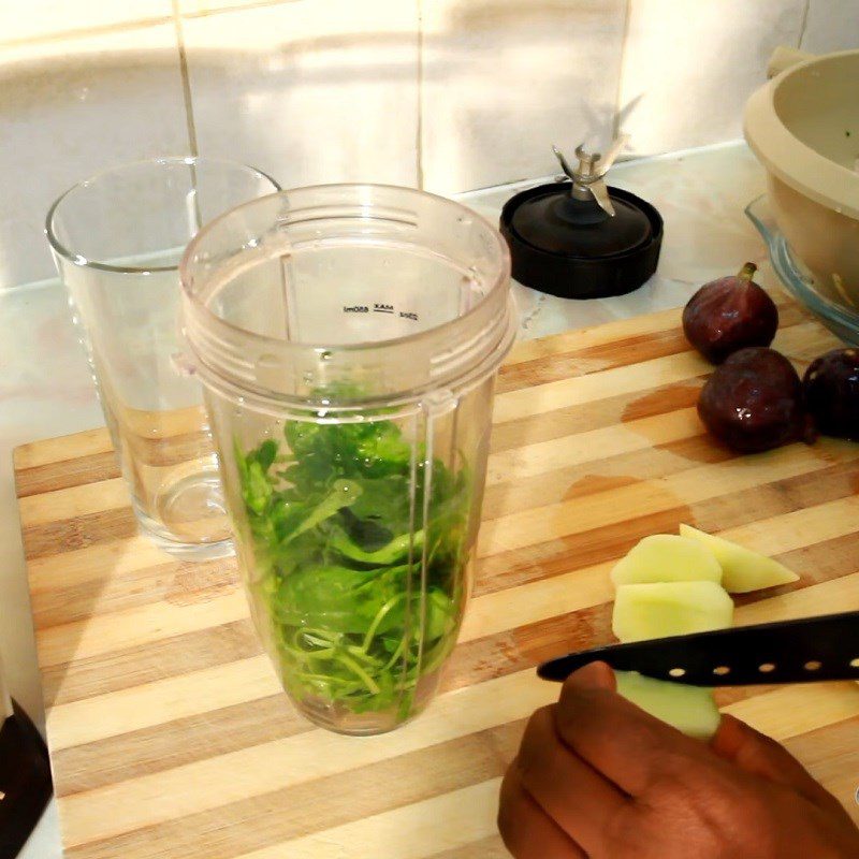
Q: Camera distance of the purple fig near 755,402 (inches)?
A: ~27.8 inches
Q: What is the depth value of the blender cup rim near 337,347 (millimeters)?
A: ~515 millimeters
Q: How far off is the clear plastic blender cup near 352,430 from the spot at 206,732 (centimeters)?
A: ~13.6 centimeters
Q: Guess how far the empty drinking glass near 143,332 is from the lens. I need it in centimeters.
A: ~62.8 centimeters
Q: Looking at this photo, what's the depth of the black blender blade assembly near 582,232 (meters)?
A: ~0.835 meters
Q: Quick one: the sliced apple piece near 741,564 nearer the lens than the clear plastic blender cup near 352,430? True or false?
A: False
